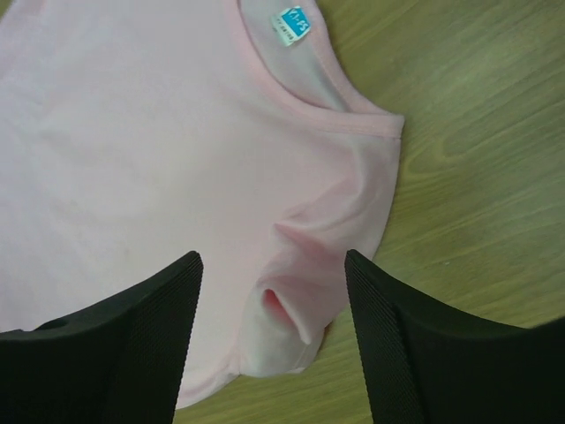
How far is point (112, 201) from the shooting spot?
342 millimetres

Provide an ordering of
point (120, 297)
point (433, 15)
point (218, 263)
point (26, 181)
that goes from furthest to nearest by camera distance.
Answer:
point (26, 181) → point (218, 263) → point (433, 15) → point (120, 297)

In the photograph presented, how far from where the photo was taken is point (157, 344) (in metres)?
0.100

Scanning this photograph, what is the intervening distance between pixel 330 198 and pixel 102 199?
0.769 ft

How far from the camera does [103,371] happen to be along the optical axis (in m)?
0.071

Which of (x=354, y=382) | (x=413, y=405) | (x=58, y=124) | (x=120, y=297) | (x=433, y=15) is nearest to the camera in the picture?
(x=413, y=405)

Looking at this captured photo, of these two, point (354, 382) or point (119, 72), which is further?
point (119, 72)

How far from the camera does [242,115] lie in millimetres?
270

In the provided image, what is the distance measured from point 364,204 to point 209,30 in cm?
17.9

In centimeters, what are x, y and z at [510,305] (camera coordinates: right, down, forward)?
(14.5, 5.8, 22.0)

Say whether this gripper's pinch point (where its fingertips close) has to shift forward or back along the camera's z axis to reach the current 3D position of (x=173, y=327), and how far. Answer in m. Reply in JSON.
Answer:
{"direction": "back", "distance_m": 0.036}

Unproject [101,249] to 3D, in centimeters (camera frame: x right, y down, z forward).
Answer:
(-19.1, 3.6, 36.1)

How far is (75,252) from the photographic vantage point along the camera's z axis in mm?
378

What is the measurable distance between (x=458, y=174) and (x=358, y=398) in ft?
0.616

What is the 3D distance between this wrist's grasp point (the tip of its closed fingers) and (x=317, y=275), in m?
0.091

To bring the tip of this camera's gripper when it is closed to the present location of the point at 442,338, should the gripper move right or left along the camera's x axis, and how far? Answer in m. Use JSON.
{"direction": "right", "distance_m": 0.032}

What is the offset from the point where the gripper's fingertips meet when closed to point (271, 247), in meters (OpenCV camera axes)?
(-0.005, 0.007, 0.125)

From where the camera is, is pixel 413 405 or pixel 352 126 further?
pixel 352 126

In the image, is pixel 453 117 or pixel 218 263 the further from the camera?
pixel 218 263

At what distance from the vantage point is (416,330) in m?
0.071

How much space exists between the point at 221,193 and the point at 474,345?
25.7 cm

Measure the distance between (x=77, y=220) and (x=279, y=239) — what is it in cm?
24.1

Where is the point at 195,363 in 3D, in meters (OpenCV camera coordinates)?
(-0.086, 0.144, 0.337)

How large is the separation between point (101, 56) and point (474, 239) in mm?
344

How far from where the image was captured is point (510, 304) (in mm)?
220

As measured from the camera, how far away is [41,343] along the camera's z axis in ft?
0.179

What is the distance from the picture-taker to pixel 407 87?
0.729 ft
